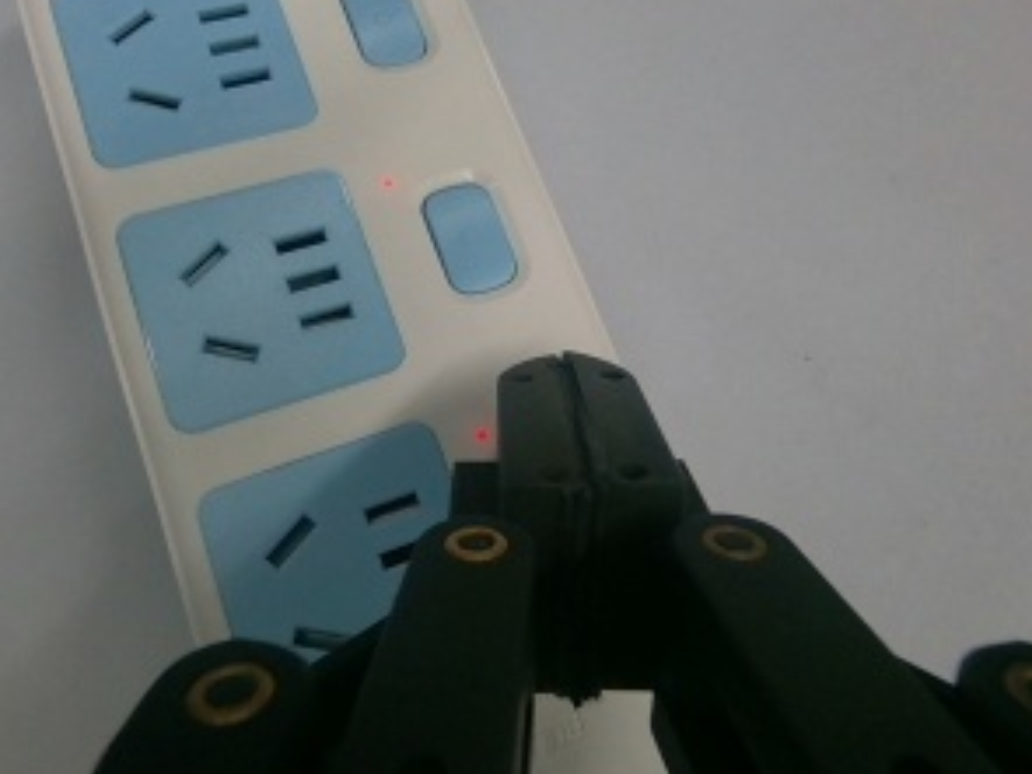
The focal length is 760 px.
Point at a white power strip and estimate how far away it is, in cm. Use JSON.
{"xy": [334, 264], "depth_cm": 11.6}
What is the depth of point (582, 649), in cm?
7.9
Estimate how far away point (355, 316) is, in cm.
11.5
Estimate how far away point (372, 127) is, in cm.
12.3
